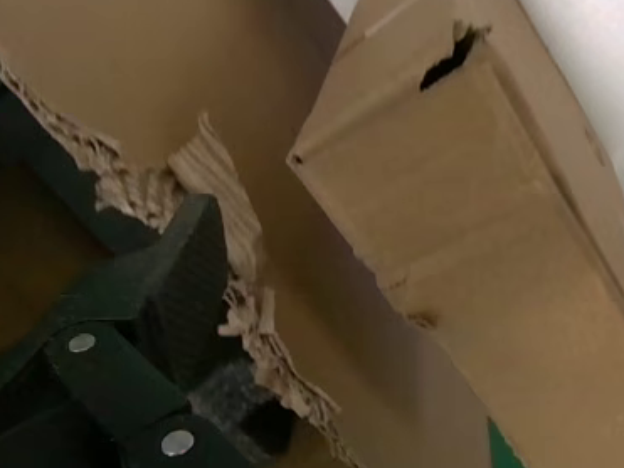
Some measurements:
the small box at (493,216) camera depth: 7 inches
measured depth of the point at (125,143): 9 inches
depth gap the point at (587,88) vs the point at (431,302): 9 inches
